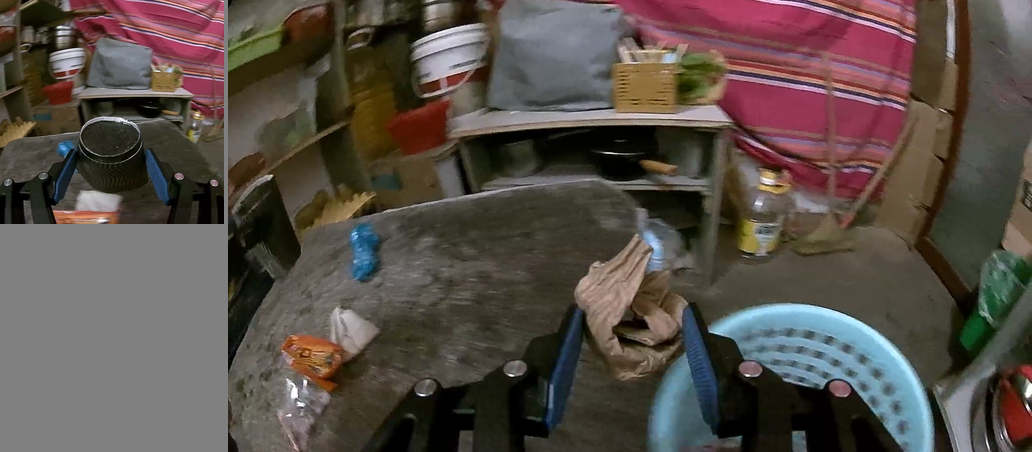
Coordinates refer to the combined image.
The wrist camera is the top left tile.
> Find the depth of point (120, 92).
Roughly 843 mm from the viewpoint.
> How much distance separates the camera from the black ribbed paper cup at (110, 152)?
Around 100 mm.
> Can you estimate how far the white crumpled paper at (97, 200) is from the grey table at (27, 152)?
That's roughly 330 mm.
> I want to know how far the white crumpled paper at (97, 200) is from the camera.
It's roughly 225 mm from the lens.
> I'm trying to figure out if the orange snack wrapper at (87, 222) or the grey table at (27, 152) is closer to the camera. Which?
The nearer one is the orange snack wrapper.
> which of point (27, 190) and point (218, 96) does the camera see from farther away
Farther: point (218, 96)
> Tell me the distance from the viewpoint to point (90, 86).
Approximately 1058 mm.
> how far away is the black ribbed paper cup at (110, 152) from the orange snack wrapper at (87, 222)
~192 mm
